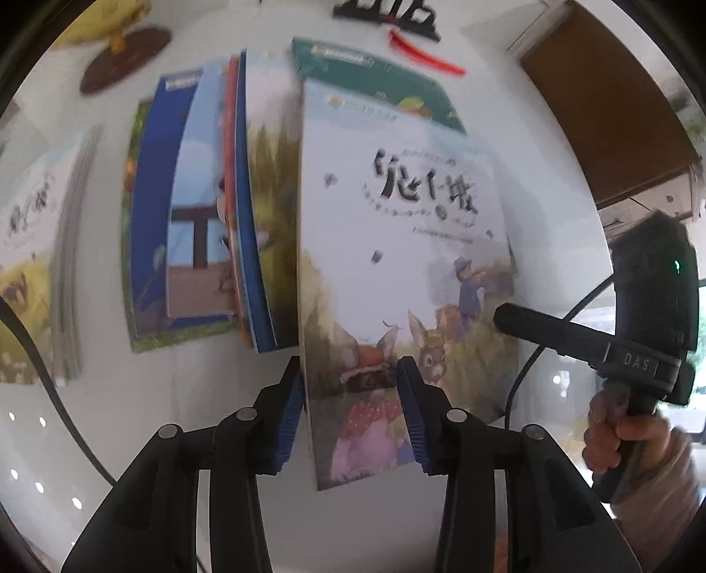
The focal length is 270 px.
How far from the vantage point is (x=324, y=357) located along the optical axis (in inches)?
4.48

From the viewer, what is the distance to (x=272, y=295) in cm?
12.2

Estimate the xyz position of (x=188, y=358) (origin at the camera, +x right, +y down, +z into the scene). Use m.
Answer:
(-0.101, 0.041, 0.145)

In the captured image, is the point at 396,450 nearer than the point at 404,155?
Yes

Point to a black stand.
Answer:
(391,18)

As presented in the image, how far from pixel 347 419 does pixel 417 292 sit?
0.240ft

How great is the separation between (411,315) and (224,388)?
0.390 feet

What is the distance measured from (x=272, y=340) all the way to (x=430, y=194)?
0.126 metres

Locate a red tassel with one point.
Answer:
[422,56]

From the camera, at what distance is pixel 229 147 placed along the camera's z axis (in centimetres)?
13.3

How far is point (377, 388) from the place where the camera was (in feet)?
0.399

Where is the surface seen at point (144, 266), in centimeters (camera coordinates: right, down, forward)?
(-12.4, -1.6, 12.9)

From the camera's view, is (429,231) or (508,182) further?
(508,182)

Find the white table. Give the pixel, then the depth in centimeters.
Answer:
[132, 411], 12.9 centimeters

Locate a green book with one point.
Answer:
(375, 79)

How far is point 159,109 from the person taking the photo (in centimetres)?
13.8

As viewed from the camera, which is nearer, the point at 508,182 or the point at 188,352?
the point at 188,352

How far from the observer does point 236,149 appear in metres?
0.129

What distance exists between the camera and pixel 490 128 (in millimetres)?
237

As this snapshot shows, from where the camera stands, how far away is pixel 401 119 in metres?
0.165

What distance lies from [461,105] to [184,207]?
0.955 feet
